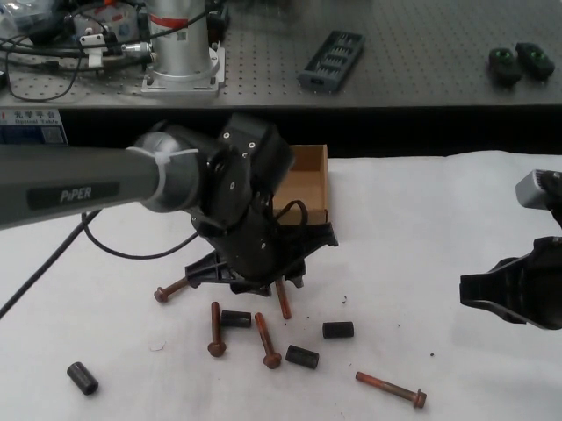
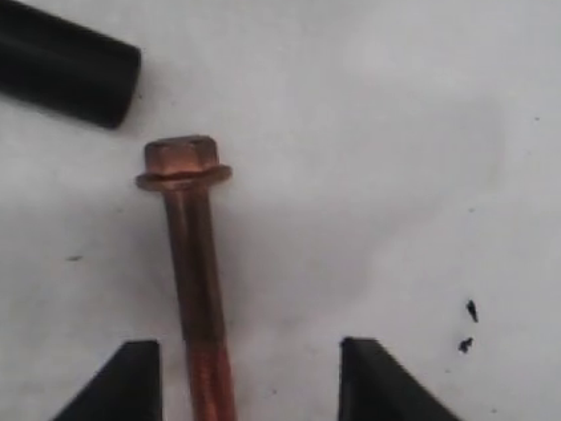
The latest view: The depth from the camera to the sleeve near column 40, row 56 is 13.1 cm.
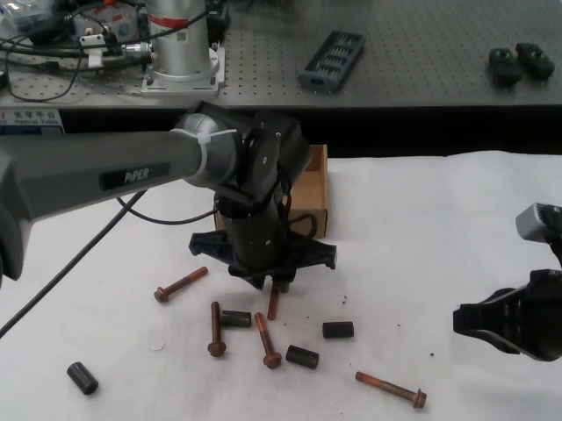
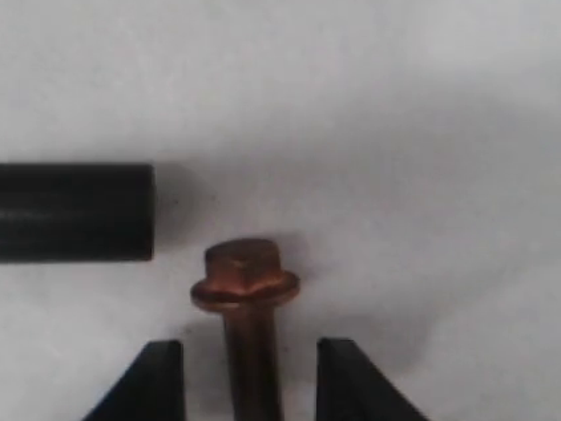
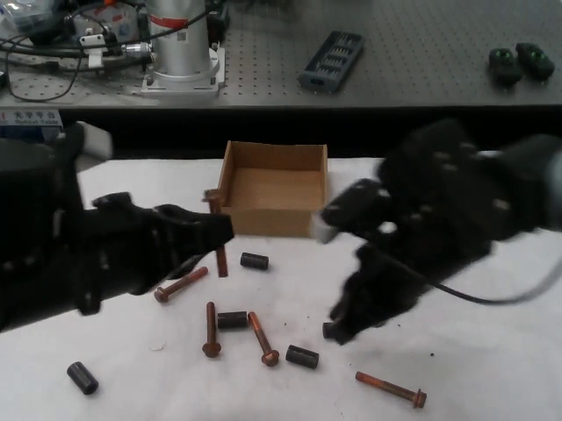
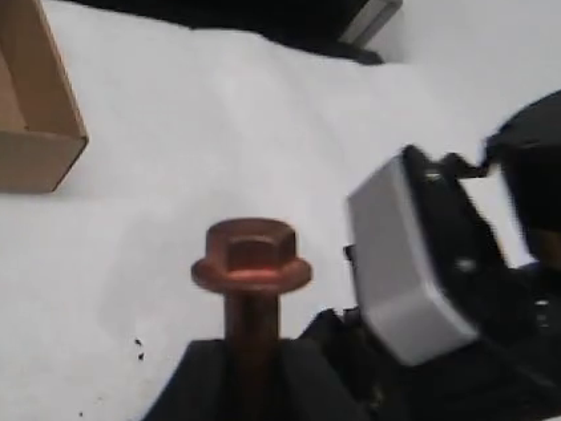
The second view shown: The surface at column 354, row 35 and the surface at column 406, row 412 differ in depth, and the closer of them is the surface at column 406, row 412.
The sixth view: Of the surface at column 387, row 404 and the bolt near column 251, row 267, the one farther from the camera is the surface at column 387, row 404.
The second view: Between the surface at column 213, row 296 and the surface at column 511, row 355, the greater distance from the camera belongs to the surface at column 511, row 355.
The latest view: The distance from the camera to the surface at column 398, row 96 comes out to 83.3 cm.
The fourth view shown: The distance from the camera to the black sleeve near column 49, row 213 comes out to 12.1 cm.
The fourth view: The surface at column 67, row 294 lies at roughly 13.8 cm from the camera.
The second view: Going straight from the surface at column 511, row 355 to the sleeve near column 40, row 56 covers 15.9 cm.
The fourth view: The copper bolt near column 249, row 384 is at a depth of 13.2 cm.
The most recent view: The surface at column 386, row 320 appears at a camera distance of 20.4 cm.
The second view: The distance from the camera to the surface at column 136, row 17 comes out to 15.3 cm.
